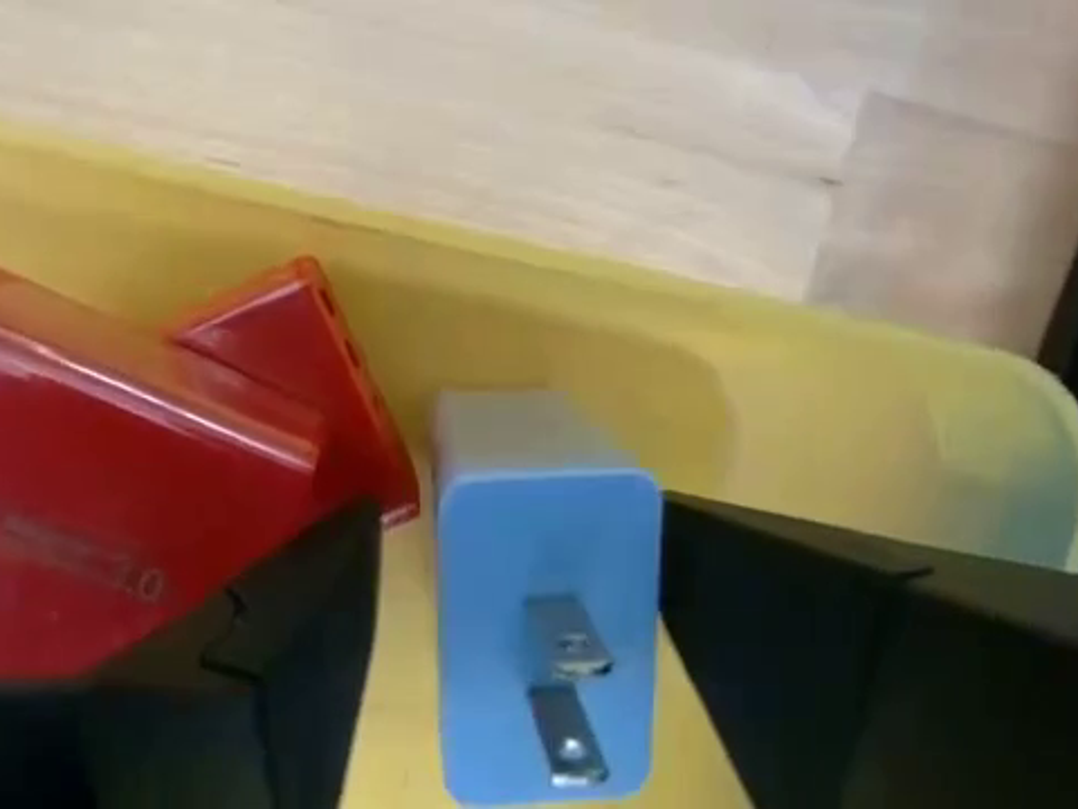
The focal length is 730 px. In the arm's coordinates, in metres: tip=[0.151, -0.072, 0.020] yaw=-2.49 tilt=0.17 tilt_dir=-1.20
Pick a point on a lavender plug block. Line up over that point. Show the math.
Lavender plug block: at (549, 560)
Spot straight below the gripper: (521, 527)
Error right in the image ≈ 0.000 m
Error up in the image ≈ 0.005 m (as if seen from straight overhead; perspective puts the point's pixel below the landing spot)
Image right, in the arm's axes = (cos(yaw), sin(yaw)) = (cos(-2.49), sin(-2.49)) = (-0.795, -0.606)
Image up, in the arm's axes = (-sin(yaw), cos(yaw)) = (0.606, -0.795)
Move = error right · image right + error up · image up = 0.000 · (-0.795, -0.606) + 0.005 · (0.606, -0.795) = (0.003, -0.004) m
New position = tip + move = (0.151, -0.072) + (0.003, -0.004) = (0.154, -0.076) m
Distance to move = √(0.003² + (-0.004)²) = 0.005 m
Lined up before the move (within 0.02 m)? 0.005 < 0.02, so yes
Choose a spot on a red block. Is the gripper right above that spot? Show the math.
Red block: at (32, 495)
Spot straight below the gripper: (521, 527)
Error right in the image ≈ -0.061 m
Error up in the image ≈ 0.012 m
Image right, in the arm's axes = (cos(yaw), sin(yaw)) = (cos(-2.49), sin(-2.49)) = (-0.795, -0.606)
Image up, in the arm's axes = (-sin(yaw), cos(yaw)) = (0.606, -0.795)
Move = error right · image right + error up · image up = -0.061 · (-0.795, -0.606) + 0.012 · (0.606, -0.795) = (0.056, 0.027) m
New position = tip + move = (0.151, -0.072) + (0.056, 0.027) = (0.207, -0.045) m
Distance to move = √(0.056² + 0.027²) = 0.062 m
Lined up (within 0.02 m)? 0.062 ≥ 0.02, so no
